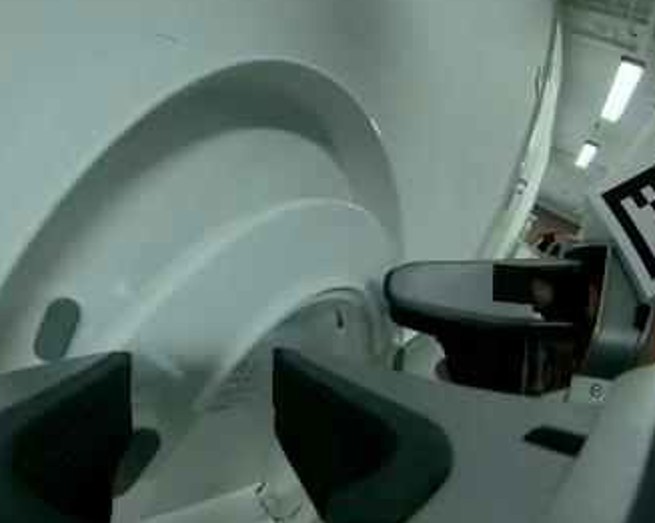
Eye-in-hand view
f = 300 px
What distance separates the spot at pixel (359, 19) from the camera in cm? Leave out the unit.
26.9

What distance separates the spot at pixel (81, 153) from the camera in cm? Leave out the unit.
11.4

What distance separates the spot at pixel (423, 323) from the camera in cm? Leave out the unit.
15.9

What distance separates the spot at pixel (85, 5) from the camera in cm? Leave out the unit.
8.7

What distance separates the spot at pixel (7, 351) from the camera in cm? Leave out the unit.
10.3

